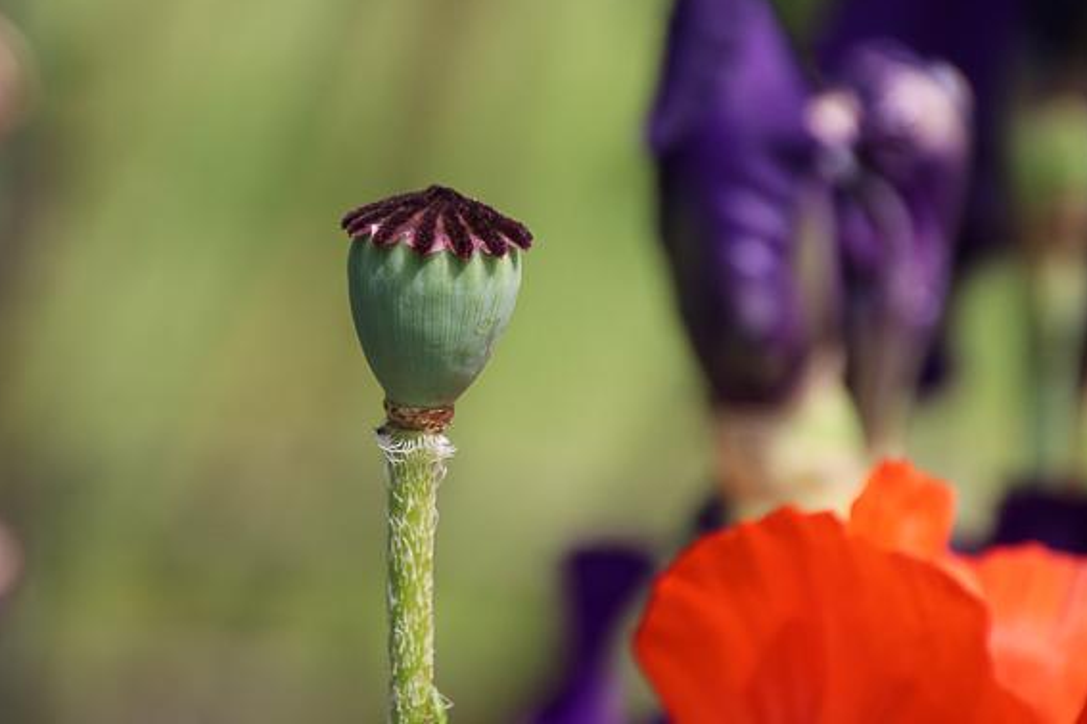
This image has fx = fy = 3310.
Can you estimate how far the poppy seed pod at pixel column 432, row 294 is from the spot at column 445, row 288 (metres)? 0.002 m.
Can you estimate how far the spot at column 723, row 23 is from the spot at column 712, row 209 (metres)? 0.034 m.
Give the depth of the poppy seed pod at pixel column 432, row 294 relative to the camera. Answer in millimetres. 398 mm.
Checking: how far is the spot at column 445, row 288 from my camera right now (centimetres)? 39.8 cm.
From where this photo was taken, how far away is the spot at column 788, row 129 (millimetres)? 581 mm.
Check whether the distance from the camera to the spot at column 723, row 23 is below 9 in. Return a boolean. False
